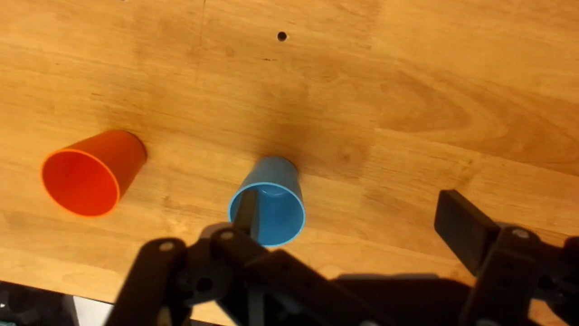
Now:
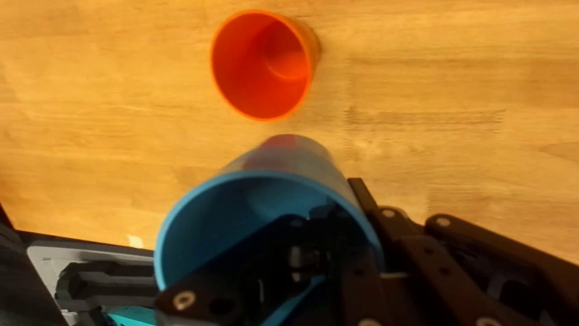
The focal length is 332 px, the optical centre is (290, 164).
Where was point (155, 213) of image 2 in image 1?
out of view
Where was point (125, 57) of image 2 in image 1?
out of view
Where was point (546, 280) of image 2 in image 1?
on the gripper
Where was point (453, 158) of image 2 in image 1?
hidden
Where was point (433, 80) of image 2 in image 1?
[222, 192]
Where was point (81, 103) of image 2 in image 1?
out of view
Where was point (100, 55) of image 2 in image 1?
out of view
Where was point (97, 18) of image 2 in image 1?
out of view
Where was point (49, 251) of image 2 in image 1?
out of view
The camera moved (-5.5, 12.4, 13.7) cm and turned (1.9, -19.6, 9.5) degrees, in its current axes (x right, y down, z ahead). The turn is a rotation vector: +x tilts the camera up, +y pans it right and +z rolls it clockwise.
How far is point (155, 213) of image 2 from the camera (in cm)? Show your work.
Match in image 1: out of view, so can't triangulate
Depth by eye ≈ 46.5 cm
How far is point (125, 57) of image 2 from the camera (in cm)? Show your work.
Match in image 1: out of view, so can't triangulate
Depth by eye ≈ 36.5 cm
